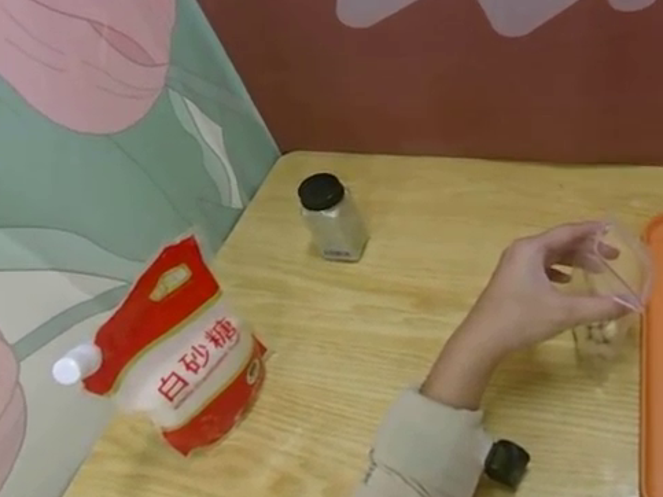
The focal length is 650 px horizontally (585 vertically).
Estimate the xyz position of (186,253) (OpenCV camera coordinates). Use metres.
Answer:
(-0.106, 0.003, 0.506)

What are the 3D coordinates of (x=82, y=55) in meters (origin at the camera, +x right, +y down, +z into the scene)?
(-0.204, -0.176, 0.541)

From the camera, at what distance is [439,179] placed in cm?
73.4

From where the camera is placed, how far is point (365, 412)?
582mm

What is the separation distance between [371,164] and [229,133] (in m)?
0.172

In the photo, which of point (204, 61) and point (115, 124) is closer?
point (115, 124)

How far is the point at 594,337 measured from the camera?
543mm

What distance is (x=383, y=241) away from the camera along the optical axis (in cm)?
69.5

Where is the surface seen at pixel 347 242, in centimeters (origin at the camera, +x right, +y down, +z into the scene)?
(1.7, -0.7, 66.7)

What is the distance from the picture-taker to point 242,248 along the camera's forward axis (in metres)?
0.749

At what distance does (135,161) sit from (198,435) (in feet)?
0.885

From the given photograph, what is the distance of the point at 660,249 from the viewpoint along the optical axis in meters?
0.582

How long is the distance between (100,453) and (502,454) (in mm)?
354

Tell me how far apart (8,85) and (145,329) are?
22.2 cm

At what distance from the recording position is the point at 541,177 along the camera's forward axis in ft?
2.294

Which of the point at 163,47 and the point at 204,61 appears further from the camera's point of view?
the point at 204,61

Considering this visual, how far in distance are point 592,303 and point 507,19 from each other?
0.285 m

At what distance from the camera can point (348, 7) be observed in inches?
23.47

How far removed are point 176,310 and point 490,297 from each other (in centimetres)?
23.3

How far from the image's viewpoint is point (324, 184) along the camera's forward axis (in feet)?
2.055
